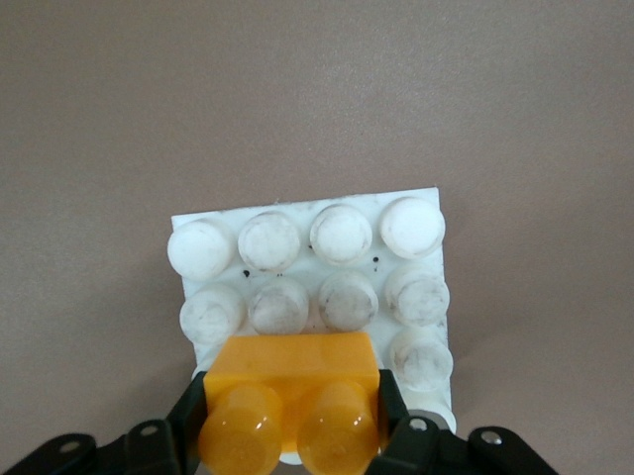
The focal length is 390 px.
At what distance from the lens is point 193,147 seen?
18.1 centimetres

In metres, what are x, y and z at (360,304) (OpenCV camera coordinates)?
(0.017, 0.027, 0.167)

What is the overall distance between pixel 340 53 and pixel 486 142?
0.079 m

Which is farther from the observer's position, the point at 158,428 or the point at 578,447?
the point at 578,447

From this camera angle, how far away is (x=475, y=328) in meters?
0.191

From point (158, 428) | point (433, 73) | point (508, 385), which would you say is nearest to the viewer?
point (158, 428)

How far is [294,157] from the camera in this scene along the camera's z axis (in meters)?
0.180

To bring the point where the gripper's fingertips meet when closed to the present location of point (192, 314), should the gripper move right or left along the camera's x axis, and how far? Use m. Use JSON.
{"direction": "left", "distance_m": 0.045}

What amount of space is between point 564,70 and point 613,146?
0.043 metres

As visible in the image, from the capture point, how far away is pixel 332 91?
17.6 centimetres

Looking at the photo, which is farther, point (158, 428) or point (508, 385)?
point (508, 385)

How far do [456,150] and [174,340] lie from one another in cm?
16.7

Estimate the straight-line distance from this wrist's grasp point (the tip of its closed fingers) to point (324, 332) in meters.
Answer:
0.026

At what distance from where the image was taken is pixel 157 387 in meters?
0.199

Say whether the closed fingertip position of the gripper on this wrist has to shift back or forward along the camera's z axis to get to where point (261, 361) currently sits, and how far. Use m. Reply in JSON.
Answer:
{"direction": "back", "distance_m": 0.020}

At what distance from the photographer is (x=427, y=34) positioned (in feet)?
0.562

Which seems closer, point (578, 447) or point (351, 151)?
point (351, 151)

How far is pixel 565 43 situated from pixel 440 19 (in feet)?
0.187

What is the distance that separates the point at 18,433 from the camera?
0.206 metres

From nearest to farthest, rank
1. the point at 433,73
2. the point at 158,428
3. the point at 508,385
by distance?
the point at 158,428 → the point at 433,73 → the point at 508,385

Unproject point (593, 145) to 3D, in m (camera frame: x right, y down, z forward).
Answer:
(0.127, -0.045, 0.177)

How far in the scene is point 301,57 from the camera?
0.174 metres

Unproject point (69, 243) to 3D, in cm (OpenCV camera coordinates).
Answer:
(-12.4, 0.1, 18.9)

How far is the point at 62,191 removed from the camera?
18.5 centimetres

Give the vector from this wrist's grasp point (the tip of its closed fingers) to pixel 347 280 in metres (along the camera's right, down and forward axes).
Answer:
(0.022, -0.045, 0.003)

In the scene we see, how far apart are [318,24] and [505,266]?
5.65 inches

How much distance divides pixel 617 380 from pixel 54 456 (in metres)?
0.240
